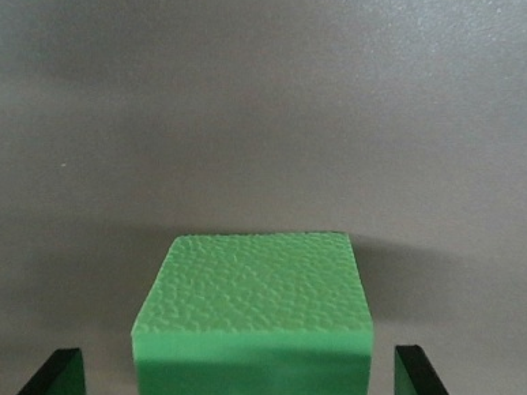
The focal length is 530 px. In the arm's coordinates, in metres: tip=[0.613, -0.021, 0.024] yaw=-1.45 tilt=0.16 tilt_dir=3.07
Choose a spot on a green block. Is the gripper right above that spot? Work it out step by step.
Green block: pixel (249, 368)
Going straight down, the gripper lands at: (241, 353)
Gap right in the image ≈ 0.005 m
Gap up in the image ≈ 0.017 m, after correcting for the viewing angle (in raw pixels, the point is below the landing spot)
Image right, in the arm's axes = (cos(yaw), sin(yaw)) = (cos(-1.45), sin(-1.45)) = (0.121, -0.993)
Image up, in the arm's axes = (-sin(yaw), cos(yaw)) = (0.993, 0.121)
Move = gap right × image right + gap up × image up = 0.005 × (0.121, -0.993) + 0.017 × (0.993, 0.121) = (0.017, -0.003) m
New position = tip + move = (0.613, -0.021) + (0.017, -0.003) = (0.630, -0.024) m
Length of the move = √(0.017² + (-0.003)²) = 0.017 m
Lined up (within 0.02 m)? 0.017 < 0.02, so yes
